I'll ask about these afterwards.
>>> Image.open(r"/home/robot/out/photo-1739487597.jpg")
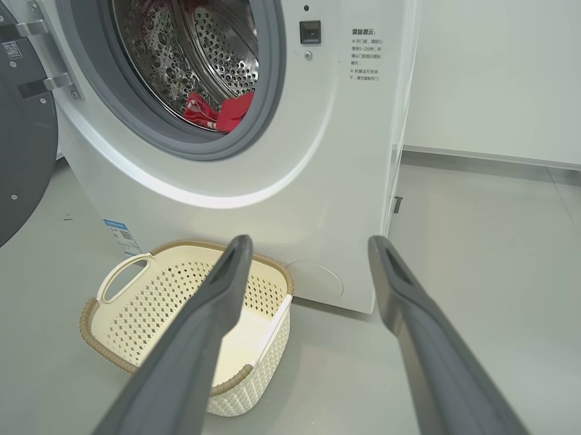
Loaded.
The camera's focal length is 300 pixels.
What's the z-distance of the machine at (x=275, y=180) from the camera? 43.1cm.
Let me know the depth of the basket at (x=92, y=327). 40.4cm.
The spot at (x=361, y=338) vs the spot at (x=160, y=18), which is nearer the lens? The spot at (x=361, y=338).
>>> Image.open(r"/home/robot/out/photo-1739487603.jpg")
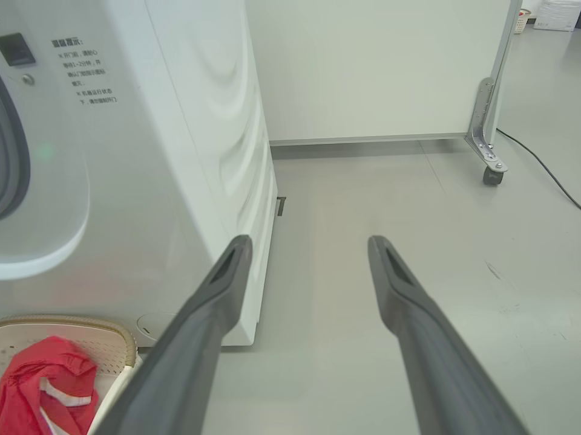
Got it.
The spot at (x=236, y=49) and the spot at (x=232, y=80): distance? 7.7cm.
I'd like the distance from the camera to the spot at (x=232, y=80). 47.3cm.
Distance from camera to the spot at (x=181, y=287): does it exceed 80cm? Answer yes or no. No.
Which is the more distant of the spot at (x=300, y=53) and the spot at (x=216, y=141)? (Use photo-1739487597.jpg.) The spot at (x=216, y=141).
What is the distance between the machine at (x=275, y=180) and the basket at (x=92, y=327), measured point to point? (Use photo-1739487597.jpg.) 33.0cm.
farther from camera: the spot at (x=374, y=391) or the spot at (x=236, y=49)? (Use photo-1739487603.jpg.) The spot at (x=236, y=49).
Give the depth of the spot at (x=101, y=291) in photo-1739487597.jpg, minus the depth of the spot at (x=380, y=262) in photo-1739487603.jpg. 34.8cm.
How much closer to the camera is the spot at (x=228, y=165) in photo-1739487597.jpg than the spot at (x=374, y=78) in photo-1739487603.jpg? 33.2cm.
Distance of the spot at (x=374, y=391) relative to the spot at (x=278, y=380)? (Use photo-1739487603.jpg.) 14.7cm.
